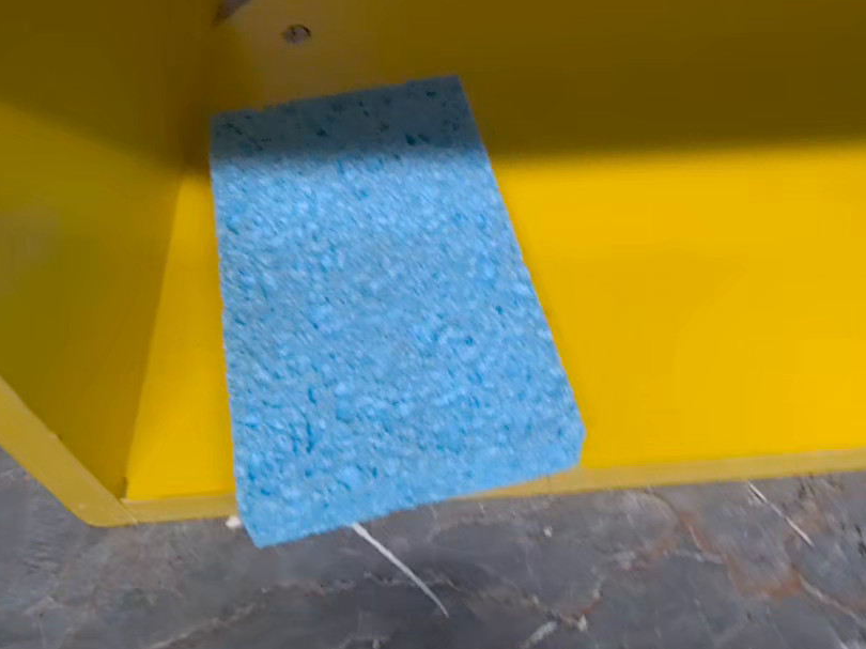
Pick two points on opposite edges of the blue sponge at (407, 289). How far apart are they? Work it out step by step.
Actual size ≈ 7.5 cm
Edges: (223, 335), (523, 261)
Size in pixels = sqrt((523 - 223)^2 + (335 - 261)^2) = 309 px
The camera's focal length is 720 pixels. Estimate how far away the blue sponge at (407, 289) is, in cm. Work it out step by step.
Distance = focal length * actual size / size in pixels = 720 * 7.5 / 309 = 17.5 cm
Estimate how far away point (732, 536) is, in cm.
17.4
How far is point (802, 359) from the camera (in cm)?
18.7
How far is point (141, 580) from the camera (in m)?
0.168
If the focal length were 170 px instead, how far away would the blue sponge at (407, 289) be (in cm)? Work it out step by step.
Distance = focal length * actual size / size in pixels = 170 * 7.5 / 309 = 4.1 cm
